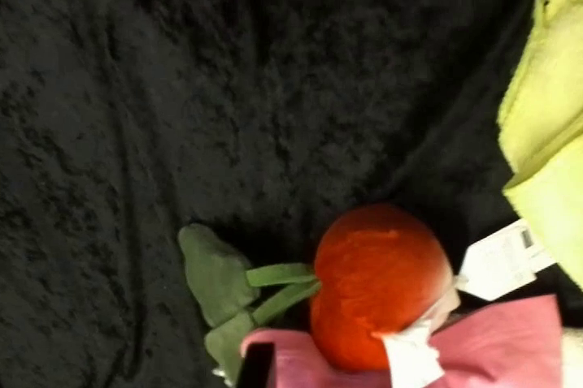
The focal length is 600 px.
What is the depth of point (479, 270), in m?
0.303
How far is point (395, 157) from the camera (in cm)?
30.3
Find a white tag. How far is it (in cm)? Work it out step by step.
Location: (505, 260)
Edge pixels: (487, 237), (514, 290)
Size in the image = sqrt((514 - 487)**2 + (290 - 237)**2) = 59 px
Actual size ~ 3.1 cm
Distance = focal length * actual size / size in the image = 600 * 3.1 / 59 = 31.5 cm
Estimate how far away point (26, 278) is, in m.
0.446
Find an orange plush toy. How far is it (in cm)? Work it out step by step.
Location: (382, 261)
Edge pixels: (312, 336), (434, 235)
Size in the image = sqrt((434 - 312)**2 + (336 - 235)**2) = 158 px
Actual size ~ 7.6 cm
Distance = focal length * actual size / size in the image = 600 * 7.6 / 158 = 28.9 cm
